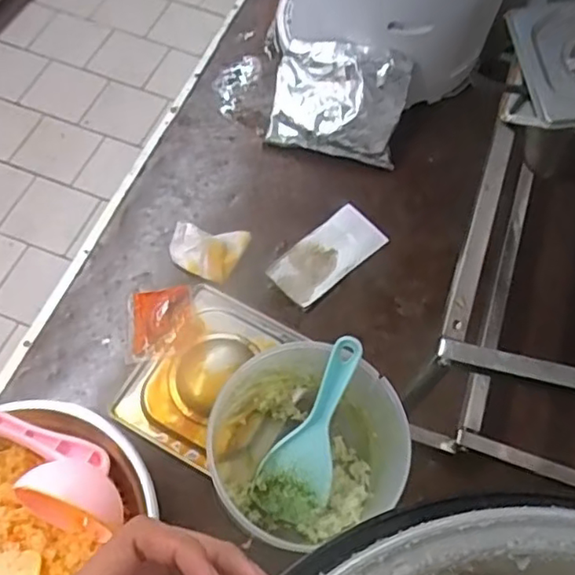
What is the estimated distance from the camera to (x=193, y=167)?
783 mm

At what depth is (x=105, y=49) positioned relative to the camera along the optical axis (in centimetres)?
178.9

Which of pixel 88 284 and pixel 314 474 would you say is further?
pixel 88 284

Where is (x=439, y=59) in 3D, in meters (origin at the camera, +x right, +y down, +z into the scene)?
(0.188, -0.283, 0.761)

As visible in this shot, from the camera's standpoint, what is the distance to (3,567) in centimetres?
53.9

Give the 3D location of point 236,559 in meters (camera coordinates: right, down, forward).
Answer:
(-0.025, 0.132, 0.299)

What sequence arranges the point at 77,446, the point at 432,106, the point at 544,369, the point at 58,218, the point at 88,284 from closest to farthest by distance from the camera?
the point at 544,369 → the point at 77,446 → the point at 88,284 → the point at 432,106 → the point at 58,218

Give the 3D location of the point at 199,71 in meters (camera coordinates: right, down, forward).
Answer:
(-0.120, -0.294, 0.834)

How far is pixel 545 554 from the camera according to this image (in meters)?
0.296

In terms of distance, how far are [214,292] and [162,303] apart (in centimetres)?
5.9

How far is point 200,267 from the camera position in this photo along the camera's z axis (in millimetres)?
702

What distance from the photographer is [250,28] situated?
910 millimetres

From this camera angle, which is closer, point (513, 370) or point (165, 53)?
point (513, 370)

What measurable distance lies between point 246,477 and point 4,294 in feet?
3.561

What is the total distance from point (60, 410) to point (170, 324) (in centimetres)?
15.8

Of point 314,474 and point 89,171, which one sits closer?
point 314,474

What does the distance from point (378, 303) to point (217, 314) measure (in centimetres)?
18.2

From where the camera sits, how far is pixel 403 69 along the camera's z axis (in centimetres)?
74.1

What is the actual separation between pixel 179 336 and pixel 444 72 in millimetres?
478

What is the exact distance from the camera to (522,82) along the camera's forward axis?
54.5cm

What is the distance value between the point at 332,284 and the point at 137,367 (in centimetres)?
23.6

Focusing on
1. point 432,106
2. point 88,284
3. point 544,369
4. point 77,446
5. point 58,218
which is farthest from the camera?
point 58,218

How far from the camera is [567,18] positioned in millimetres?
574
